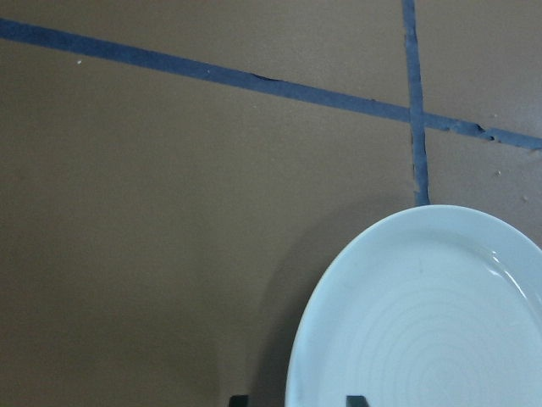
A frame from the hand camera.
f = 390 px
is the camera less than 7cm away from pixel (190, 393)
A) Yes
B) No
B) No

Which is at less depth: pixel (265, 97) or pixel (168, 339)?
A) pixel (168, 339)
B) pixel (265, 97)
A) pixel (168, 339)

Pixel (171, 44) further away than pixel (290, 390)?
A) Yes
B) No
A) Yes

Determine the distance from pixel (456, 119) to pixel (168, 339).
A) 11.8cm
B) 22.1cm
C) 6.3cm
B) 22.1cm

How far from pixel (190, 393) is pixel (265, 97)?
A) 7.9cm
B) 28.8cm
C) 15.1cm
C) 15.1cm

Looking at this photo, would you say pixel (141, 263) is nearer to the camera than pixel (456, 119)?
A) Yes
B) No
A) Yes

